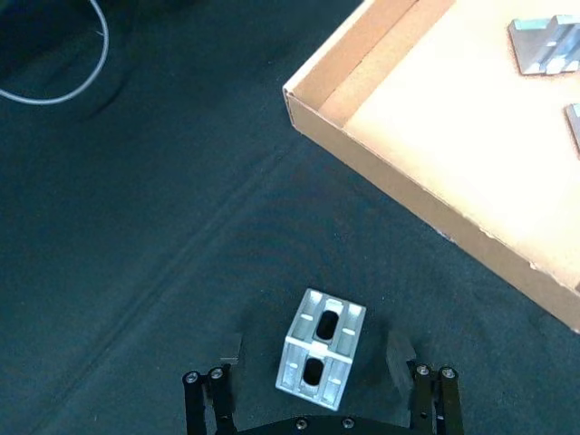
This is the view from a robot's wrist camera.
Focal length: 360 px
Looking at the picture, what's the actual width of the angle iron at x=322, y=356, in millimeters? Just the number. 33
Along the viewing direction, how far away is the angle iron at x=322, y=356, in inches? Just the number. 6.6
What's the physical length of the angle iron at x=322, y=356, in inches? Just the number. 2.1
